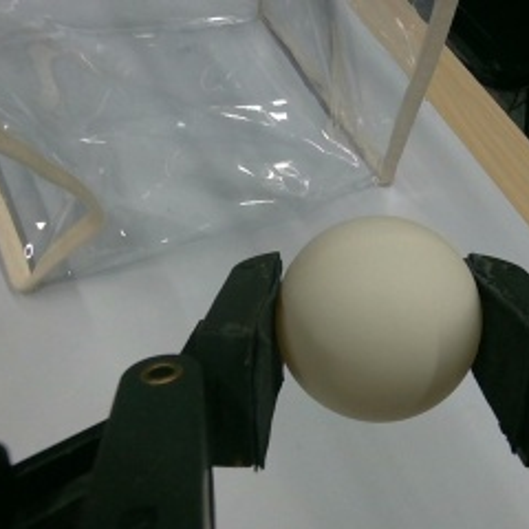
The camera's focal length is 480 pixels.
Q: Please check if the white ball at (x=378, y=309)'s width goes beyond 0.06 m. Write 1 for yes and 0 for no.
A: 0
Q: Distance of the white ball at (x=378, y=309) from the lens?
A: From the viewpoint of this photo, the white ball at (x=378, y=309) is 8.2 cm away.
